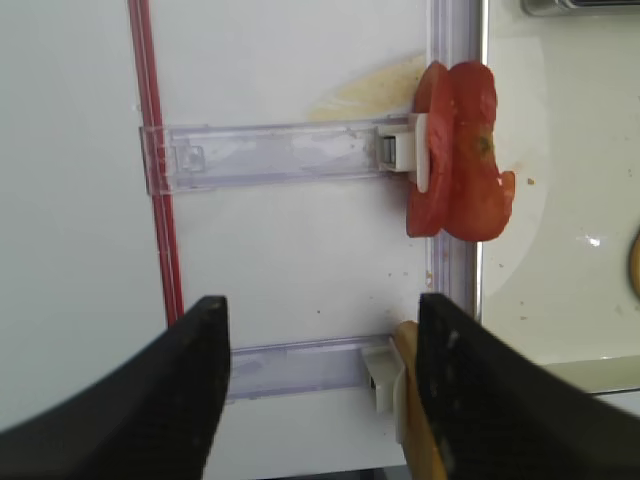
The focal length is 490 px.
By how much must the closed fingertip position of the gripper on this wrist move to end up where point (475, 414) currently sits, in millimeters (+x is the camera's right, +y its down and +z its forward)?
(25, 5, -38)

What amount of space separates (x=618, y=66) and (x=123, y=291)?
12.85 inches

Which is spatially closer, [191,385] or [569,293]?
[191,385]

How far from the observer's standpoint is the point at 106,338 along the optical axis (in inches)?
11.94

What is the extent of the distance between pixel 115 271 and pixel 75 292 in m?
0.03

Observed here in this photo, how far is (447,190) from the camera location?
244mm

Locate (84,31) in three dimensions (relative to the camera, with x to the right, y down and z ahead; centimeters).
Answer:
(-12.7, -10.0, 26.6)

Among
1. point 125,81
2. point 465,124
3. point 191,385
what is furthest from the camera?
point 125,81

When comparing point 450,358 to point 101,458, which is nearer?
point 101,458

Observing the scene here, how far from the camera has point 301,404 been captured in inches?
12.82

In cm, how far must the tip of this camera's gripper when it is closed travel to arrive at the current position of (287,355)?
20.7

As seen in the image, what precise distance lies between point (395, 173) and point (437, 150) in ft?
0.20

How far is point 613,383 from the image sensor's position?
32.2cm

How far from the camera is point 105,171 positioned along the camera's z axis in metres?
0.28

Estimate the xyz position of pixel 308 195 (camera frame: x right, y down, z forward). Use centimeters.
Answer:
(-0.8, -1.3, 29.6)

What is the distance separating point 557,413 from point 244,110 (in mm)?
244

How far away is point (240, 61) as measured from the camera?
0.907ft

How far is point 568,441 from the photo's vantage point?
0.194 feet

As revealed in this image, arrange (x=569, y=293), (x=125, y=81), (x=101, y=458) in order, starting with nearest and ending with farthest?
(x=101, y=458) → (x=125, y=81) → (x=569, y=293)

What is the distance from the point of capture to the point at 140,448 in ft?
0.21

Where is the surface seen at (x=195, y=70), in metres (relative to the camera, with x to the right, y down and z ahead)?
(-0.070, -0.082, 0.275)

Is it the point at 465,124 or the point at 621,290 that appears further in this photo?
the point at 621,290

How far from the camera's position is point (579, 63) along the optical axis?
29.3 centimetres

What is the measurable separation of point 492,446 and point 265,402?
0.27 metres

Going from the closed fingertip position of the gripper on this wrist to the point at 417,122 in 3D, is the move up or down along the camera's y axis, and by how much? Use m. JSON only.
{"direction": "up", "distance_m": 0.075}

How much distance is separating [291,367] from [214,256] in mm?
89

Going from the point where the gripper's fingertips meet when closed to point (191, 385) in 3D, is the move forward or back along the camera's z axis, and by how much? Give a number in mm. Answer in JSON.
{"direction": "back", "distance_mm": 31}
